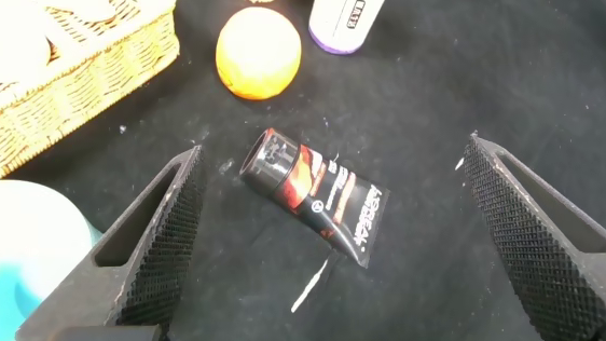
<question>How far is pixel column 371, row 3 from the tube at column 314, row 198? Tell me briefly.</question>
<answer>About 0.189 m.</answer>
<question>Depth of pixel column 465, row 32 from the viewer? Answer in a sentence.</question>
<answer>Its depth is about 0.443 m.</answer>
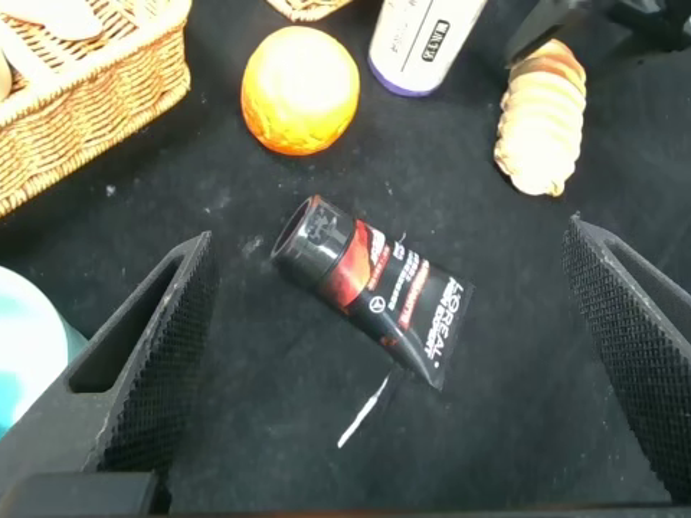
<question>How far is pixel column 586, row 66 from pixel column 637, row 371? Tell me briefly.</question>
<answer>About 0.398 m.</answer>
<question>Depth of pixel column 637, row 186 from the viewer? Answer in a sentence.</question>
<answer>Its depth is about 0.397 m.</answer>
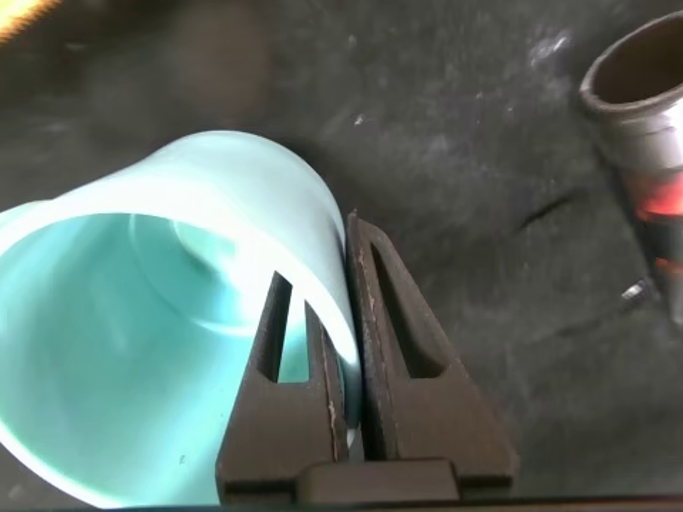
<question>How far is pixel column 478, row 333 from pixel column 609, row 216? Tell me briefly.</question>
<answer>About 0.074 m.</answer>
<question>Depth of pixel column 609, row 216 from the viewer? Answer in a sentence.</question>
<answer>Its depth is about 0.206 m.</answer>
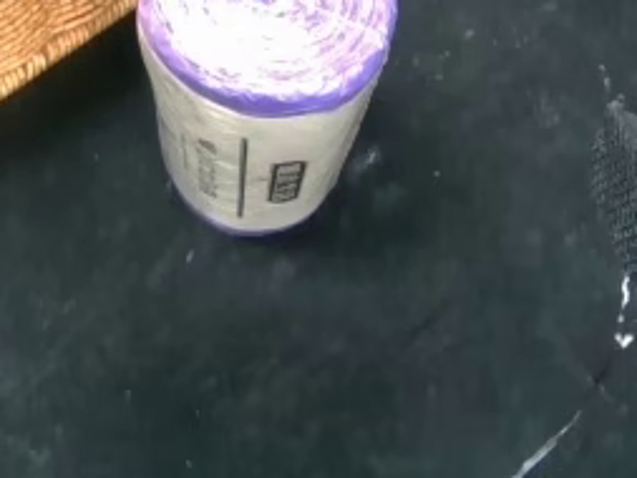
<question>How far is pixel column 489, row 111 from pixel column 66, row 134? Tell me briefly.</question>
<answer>About 0.163 m.</answer>
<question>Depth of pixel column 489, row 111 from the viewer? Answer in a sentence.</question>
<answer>Its depth is about 0.323 m.</answer>
